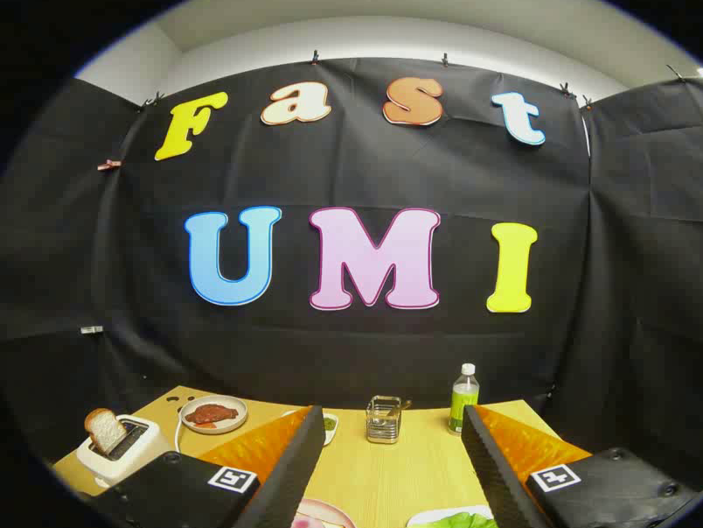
I'd like the distance from the camera to the point at [458, 172]. [m] Roughly is fine.
0.80

distance from camera to the point at [485, 157] (m)? Roughly is fine.
0.80

i need the depth for the point at [508, 254]
[m] Roughly is fine.
0.78

I'd like to know the distance between the point at [181, 218] and the point at [453, 139]. [m] Roughly is fine.
0.94

So how far is the point at [485, 157] from the point at [407, 417] (m)? Roughly is fine.
0.94

Give an estimate of the distance between the point at [476, 131] and the point at [508, 254]. [m] Roughly is fine.
0.49

How far does the camera sit from the point at [407, 417] (m)? Roughly is fine.
0.66

what depth is the point at [453, 139] at
[m] Roughly is fine.
0.81

